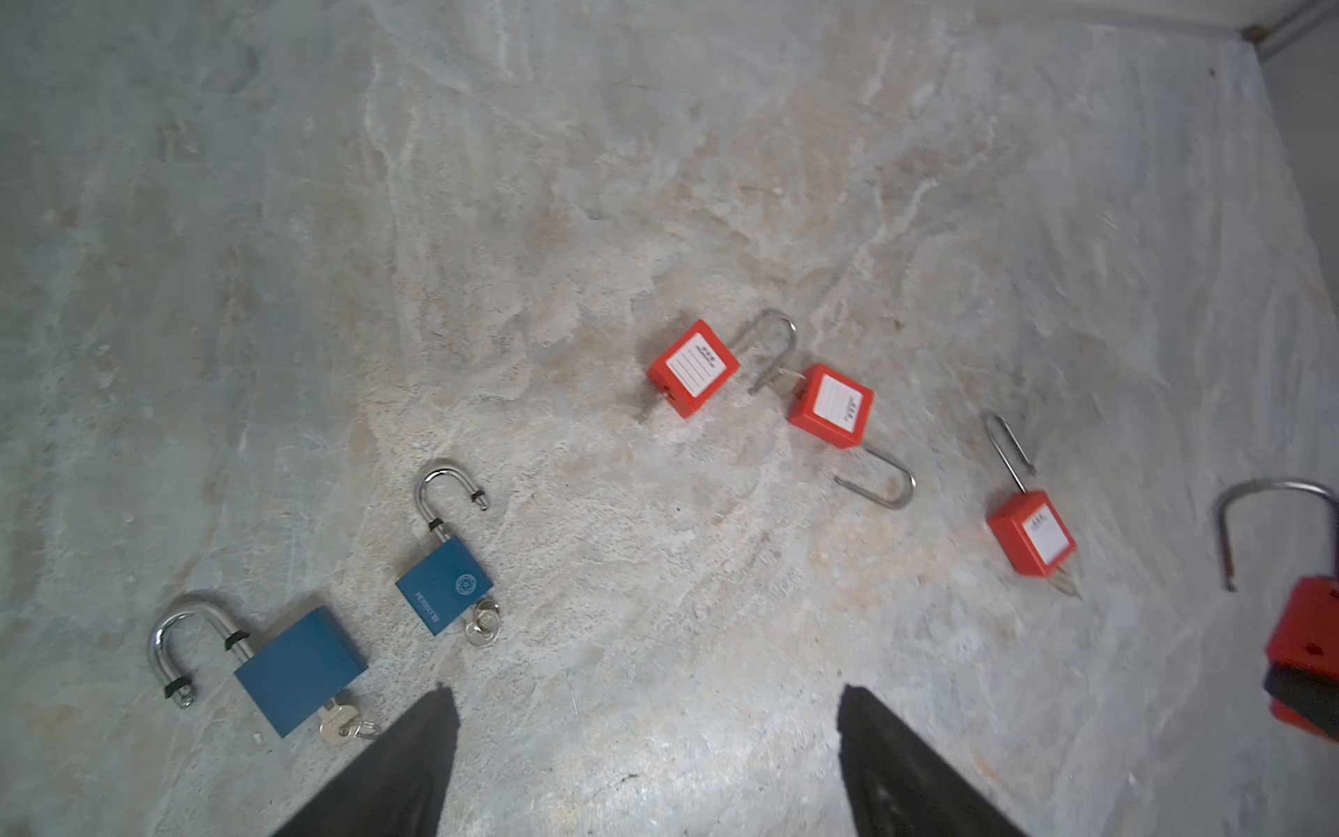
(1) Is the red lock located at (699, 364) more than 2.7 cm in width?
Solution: Yes.
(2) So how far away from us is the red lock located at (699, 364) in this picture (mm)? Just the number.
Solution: 292
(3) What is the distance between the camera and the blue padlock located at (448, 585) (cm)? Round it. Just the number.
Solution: 25
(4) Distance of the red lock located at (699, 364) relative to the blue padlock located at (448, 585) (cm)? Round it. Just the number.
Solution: 19
